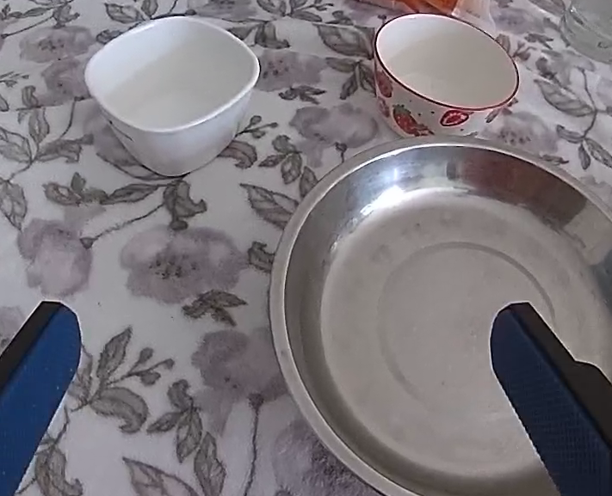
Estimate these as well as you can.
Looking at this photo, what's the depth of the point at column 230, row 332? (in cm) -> approximately 30.4 cm
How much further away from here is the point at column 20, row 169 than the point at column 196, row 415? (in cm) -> approximately 6.7 cm
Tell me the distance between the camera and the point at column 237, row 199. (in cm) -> approximately 35.3 cm
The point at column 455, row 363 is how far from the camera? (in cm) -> approximately 28.0 cm
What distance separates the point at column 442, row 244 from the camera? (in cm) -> approximately 31.9 cm
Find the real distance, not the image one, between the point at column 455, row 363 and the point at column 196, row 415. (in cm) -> approximately 14.3 cm
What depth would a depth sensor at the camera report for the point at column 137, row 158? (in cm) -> approximately 34.9 cm
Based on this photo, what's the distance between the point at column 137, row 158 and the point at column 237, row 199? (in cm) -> approximately 7.6 cm
